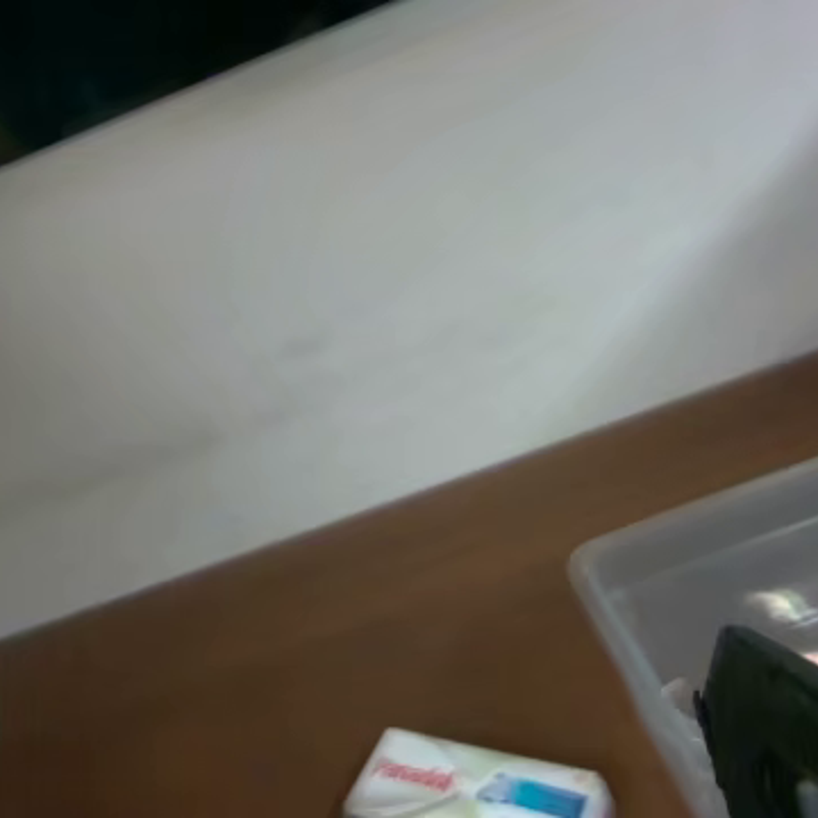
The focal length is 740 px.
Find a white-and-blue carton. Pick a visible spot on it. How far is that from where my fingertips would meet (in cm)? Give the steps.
Where the fingertips would meet: at (349, 671), depth ≈ 9.5 cm
White-and-blue carton: at (478, 782), depth ≈ 35.8 cm
Forward = object depth − fingertip depth = 35.8 − 9.5 = 26.3 cm
Right of the fingertips ≈ 6.0 cm
Down from the fingertips ≈ 14.8 cm
Total distance = √(forward² + right² + down²) = √(26.3² + 6.0² + 14.8²) = 30.8 cm
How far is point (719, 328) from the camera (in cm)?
64.3
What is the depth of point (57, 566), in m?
0.701
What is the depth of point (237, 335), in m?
0.622
